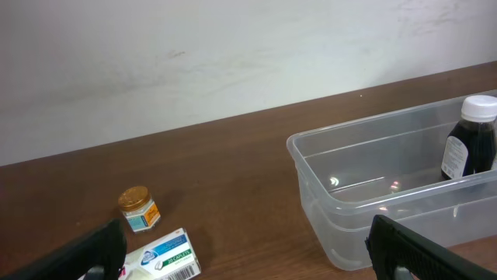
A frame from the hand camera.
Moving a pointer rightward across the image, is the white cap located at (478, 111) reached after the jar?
yes

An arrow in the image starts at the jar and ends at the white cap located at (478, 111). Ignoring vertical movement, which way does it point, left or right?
right

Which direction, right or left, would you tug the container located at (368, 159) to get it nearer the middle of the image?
left

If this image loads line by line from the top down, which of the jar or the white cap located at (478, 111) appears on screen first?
the white cap

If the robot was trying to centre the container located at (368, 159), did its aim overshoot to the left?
yes

